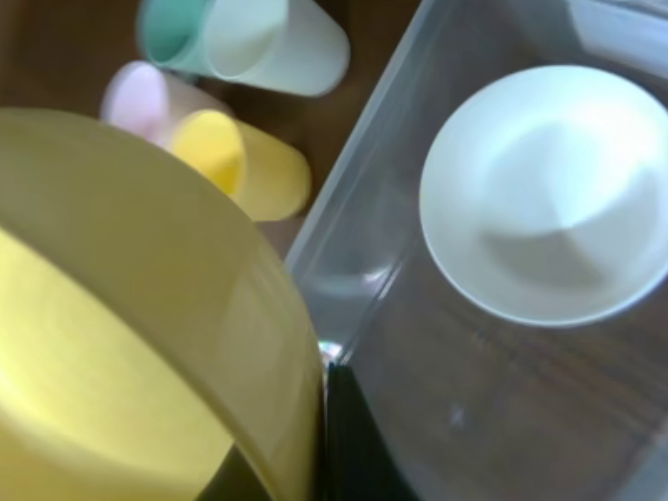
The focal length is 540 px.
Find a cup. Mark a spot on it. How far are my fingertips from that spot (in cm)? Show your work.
Where the fingertips would meet: at (299, 397), depth ~ 9.5 cm
Cup: at (274, 40), depth ~ 33.9 cm
Forward = object depth - fingertip depth = 33.9 - 9.5 = 24.4 cm
Right of the fingertips ~ -1.6 cm
Down from the fingertips ~ -13.3 cm
Straight-line distance = sqrt(forward**2 + right**2 + down**2) = sqrt(24.4**2 + (-1.6)**2 + (-13.3)**2) = 27.8 cm
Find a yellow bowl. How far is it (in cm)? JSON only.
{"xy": [44, 336], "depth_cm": 11.6}
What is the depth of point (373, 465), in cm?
6.2
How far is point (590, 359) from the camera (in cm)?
27.9
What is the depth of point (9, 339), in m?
0.116
